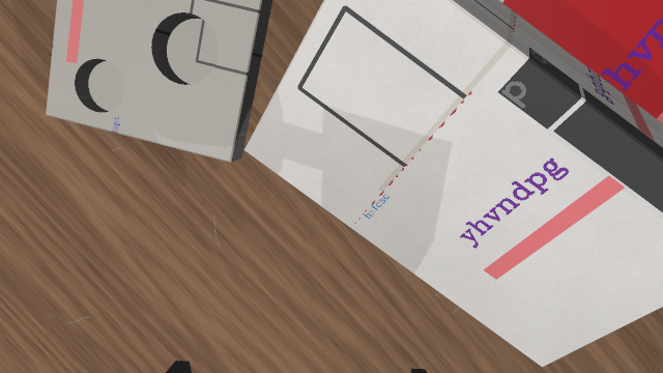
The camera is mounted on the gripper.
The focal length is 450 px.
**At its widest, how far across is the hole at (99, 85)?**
2 cm

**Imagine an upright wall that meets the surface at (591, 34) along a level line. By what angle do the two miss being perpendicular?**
0 degrees

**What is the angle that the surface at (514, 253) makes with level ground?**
26 degrees

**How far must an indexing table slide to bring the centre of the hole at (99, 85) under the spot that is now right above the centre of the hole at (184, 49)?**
3 cm

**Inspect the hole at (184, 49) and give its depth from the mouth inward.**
1 cm

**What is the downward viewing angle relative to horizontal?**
77 degrees

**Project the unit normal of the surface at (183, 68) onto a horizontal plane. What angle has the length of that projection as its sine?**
0 degrees

